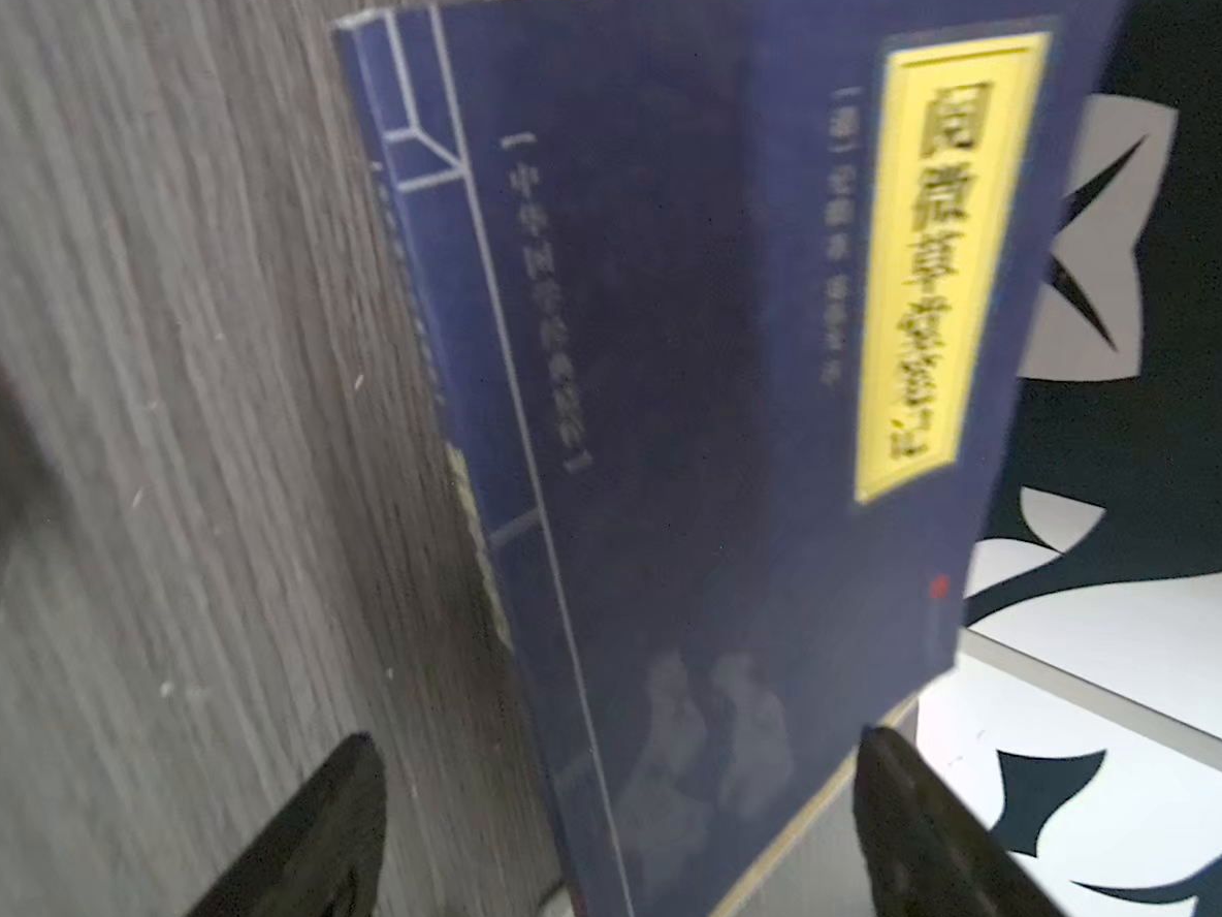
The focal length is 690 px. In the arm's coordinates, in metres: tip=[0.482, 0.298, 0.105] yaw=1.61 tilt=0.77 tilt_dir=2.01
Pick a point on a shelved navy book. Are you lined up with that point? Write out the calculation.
Shelved navy book: at (720, 184)
Where the gripper would land if lowered straight down: (515, 677)
Error right in the picture ≈ 0.035 m
Error up in the picture ≈ 0.073 m
Picture right, in the arm's axes = (cos(yaw), sin(yaw)) = (cos(1.61), sin(1.61)) = (-0.039, 0.999)
Picture up, in the arm's axes = (-sin(yaw), cos(yaw)) = (-0.999, -0.039)
Move = error right × picture right + error up × picture up = 0.035 × (-0.039, 0.999) + 0.073 × (-0.999, -0.039) = (-0.074, 0.032) m
Target = tip + move = (0.482, 0.298) + (-0.074, 0.032) = (0.408, 0.330) m
Distance to move = √((-0.074)² + 0.032²) = 0.081 m
Lined up (within 0.02 m)? 0.081 ≥ 0.02, so no
